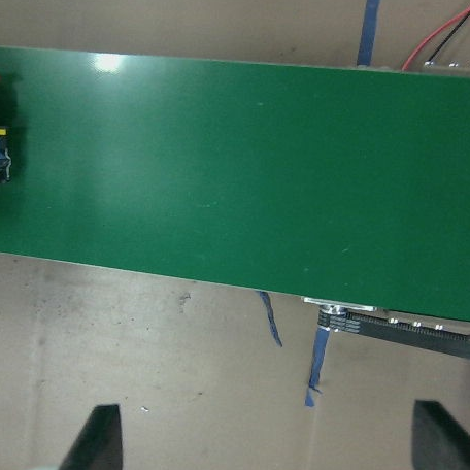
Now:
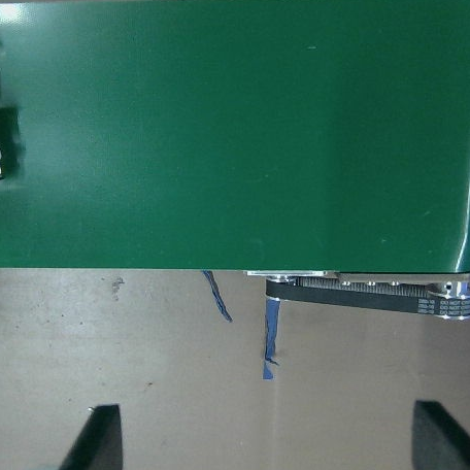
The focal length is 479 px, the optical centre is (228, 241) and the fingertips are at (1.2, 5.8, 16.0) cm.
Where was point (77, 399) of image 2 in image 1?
[133, 398]
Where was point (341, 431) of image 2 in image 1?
[373, 468]
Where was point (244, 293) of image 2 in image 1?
[297, 321]
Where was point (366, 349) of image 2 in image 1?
[406, 391]
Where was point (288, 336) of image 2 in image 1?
[333, 368]
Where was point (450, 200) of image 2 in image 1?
out of view
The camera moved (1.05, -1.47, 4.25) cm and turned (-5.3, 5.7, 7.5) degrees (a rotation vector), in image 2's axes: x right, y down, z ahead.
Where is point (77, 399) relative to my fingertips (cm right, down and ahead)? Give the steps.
Same point in image 1: (133, 398)
Lens distortion: small
Corrected for the turn = (133, 398) rotated by (5.3, -5.7, -7.5) degrees = (104, 367)
Shift in y = 367 − 399 = -32 px
Pixels from centre = 367 − 241 = 126 px
Depth = (focal length × move down − pixels from centre × move ahead) / shift = (479 × (-1.47) − 126 × 4.25) / (-32) = (-704.13 − 535.5) / (-32) = -1239.63 / (-32) = 38.7 cm
Right of the camera = (x − centre x) × depth / focal length = (77 − 228) × 38.7 / 479 = -12.2 cm
Down from the camera = (y − centre y) × depth / focal length = (399 − 241) × 38.7 / 479 = 12.8 cm
Offset = (right, down, depth) − fingertips = (-12.2, 12.8, 38.7) − (1.2, 5.8, 16.0) = (-13.4, 7.0, 22.7) cm
Would the fingertips close on that exact spot? no
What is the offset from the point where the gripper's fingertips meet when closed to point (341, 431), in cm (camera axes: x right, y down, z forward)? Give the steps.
Same point in image 1: (373, 468)
Lens distortion: small
Corrected for the turn = (373, 468) rotated by (5.3, -5.7, -7.5) degrees = (342, 395)
Shift in y = 395 − 431 = -36 px
Pixels from centre = 395 − 241 = 154 px
Depth = (focal length × move down − pixels from centre × move ahead) / shift = (479 × (-1.47) − 154 × 4.25) / (-36) = (-704.13 − 654.5) / (-36) = -1358.63 / (-36) = 37.7 cm
Right of the camera = (x − centre x) × depth / focal length = (341 − 228) × 37.7 / 479 = 8.9 cm
Down from the camera = (y − centre y) × depth / focal length = (431 − 241) × 37.7 / 479 = 15.0 cm
Offset = (right, down, depth) − fingertips = (8.9, 15.0, 37.7) − (1.2, 5.8, 16.0) = (7.7, 9.2, 21.7) cm
Would the fingertips close on that exact spot? no
